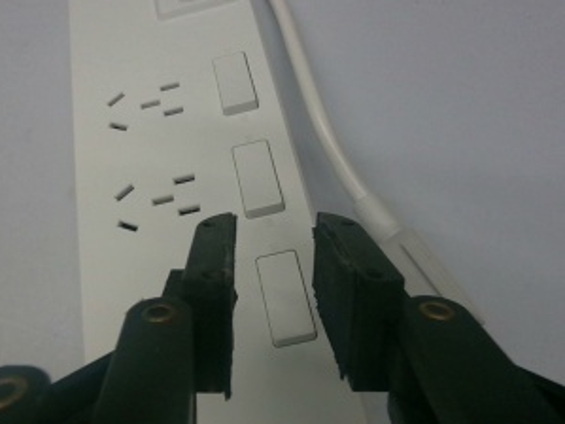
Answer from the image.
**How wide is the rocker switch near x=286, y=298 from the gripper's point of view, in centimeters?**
1.3 cm

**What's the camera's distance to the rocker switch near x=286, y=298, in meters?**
0.131 m

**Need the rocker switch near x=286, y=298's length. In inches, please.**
1.2 in

